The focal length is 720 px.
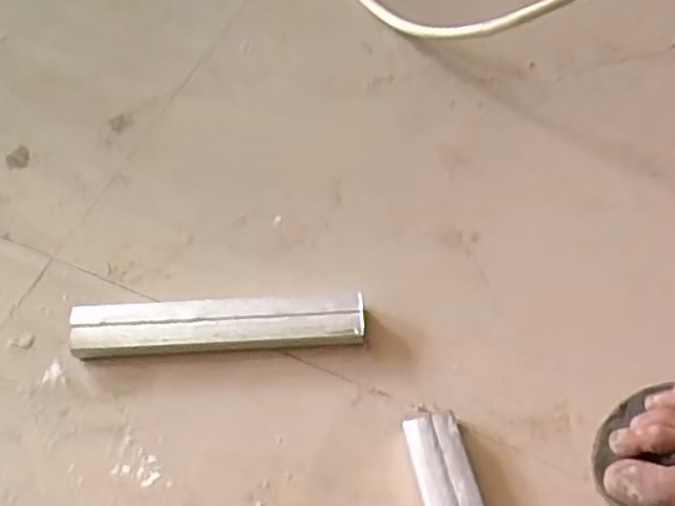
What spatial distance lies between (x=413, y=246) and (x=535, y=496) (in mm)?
205

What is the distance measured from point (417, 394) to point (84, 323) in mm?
245

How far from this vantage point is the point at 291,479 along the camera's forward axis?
18.80 inches

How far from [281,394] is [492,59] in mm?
381

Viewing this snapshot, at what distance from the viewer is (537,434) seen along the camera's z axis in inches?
19.41

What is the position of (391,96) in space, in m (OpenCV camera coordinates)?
(0.048, -0.140, 0.646)

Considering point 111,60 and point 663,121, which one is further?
point 111,60

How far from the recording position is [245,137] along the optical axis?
638mm

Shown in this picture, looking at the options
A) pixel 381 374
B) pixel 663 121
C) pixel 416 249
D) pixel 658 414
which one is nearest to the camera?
pixel 658 414

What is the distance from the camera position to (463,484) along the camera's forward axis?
0.456 meters

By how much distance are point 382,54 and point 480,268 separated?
23.9 cm

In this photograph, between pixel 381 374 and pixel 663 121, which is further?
pixel 663 121

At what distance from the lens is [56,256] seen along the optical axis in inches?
22.85

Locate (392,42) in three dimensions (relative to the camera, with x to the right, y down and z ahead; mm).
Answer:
(52, -199, 684)

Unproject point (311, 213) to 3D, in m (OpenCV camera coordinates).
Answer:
(-0.021, -0.032, 0.586)

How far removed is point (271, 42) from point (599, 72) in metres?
0.314

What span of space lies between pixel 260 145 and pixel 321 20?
0.586ft

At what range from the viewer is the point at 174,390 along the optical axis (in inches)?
20.18

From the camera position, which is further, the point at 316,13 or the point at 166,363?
the point at 316,13

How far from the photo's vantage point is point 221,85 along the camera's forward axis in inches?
27.06

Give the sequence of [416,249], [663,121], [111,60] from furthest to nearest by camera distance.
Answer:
[111,60] > [663,121] > [416,249]

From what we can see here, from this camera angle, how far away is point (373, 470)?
480mm

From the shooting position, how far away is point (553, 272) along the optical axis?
0.559 meters
